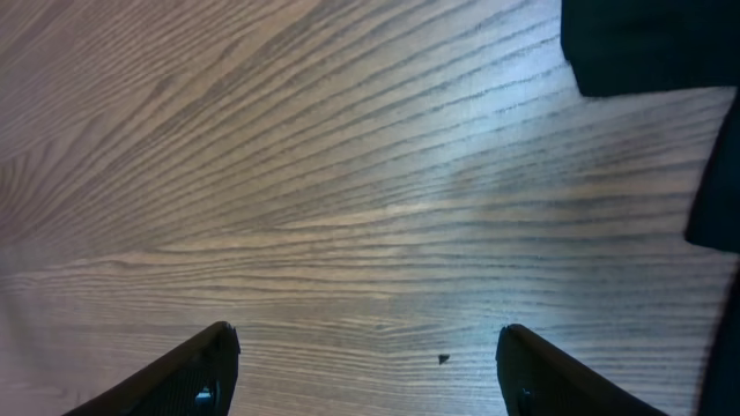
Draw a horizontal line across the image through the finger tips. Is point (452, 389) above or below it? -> below
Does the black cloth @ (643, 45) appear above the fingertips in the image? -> yes
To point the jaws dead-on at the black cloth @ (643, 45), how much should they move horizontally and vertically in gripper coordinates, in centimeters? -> right by 10.6 centimeters, then up by 6.8 centimeters
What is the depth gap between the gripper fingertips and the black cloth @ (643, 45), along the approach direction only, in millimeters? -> ~84 millimeters
